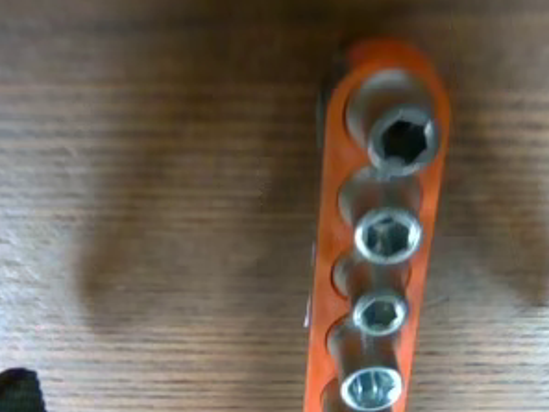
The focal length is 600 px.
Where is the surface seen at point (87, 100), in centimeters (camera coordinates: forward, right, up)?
(8.9, -2.7, 1.5)

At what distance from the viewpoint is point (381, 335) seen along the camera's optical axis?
3.18 inches

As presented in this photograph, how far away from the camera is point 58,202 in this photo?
0.098 m

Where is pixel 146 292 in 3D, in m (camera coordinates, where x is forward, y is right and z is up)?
(0.105, -0.021, -0.015)

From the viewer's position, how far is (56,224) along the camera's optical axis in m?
0.100

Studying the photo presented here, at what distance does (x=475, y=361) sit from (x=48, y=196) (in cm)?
7.9

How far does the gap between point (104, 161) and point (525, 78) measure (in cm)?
6.4

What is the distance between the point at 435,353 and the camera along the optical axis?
10.9cm

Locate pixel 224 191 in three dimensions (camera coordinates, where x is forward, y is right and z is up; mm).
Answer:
(95, -8, 2)

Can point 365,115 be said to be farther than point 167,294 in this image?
No

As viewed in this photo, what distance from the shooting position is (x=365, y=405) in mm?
87

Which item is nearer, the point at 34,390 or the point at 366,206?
the point at 366,206

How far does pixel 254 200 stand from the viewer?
9.5 cm

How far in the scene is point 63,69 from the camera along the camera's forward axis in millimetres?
87

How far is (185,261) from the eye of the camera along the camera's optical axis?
4.01 inches

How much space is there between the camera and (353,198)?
77mm

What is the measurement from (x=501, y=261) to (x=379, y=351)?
2.9cm

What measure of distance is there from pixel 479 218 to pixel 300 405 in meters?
0.051
